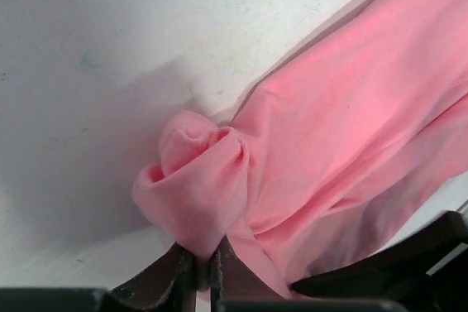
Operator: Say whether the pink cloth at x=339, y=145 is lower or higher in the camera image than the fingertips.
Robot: Higher
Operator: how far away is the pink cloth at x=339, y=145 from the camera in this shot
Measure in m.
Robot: 0.192 meters
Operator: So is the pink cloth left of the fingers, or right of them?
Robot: Right
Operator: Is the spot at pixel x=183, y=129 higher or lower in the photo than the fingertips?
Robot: Higher
